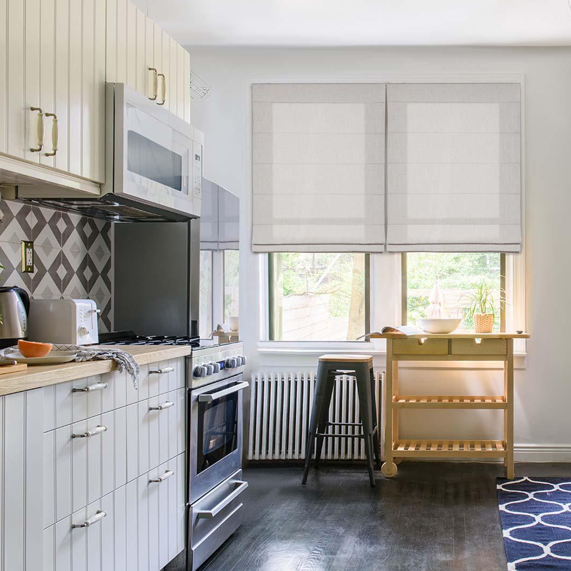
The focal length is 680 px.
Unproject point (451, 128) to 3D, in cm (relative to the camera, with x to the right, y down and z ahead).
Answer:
(104, -99, 425)

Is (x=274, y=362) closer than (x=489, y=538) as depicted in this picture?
No

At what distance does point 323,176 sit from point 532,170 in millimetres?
1305

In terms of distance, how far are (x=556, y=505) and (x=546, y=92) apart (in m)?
2.49

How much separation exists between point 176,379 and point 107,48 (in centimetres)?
121

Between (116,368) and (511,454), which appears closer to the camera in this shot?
(116,368)

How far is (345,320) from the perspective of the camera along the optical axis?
14.6ft

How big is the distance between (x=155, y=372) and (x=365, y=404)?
170 cm

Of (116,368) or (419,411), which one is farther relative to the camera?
(419,411)

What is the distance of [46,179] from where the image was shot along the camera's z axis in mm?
2096

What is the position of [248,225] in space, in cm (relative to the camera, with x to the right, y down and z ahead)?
(-24, -39, 432)

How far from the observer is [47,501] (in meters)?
1.67

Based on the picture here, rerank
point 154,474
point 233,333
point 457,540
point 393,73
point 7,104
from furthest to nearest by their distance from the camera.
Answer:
point 393,73
point 233,333
point 457,540
point 154,474
point 7,104

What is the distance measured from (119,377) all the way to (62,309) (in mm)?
482

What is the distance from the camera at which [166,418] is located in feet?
7.80

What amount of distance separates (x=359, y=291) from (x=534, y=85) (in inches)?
66.9

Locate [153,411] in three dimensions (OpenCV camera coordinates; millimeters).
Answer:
(-441, 422, 2274)

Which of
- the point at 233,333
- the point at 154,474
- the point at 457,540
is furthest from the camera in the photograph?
the point at 233,333

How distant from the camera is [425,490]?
362cm

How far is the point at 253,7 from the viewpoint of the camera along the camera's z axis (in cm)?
364

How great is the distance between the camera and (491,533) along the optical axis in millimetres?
2946

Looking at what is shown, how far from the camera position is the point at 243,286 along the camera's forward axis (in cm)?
434

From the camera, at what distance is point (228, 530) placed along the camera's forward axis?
9.33 feet
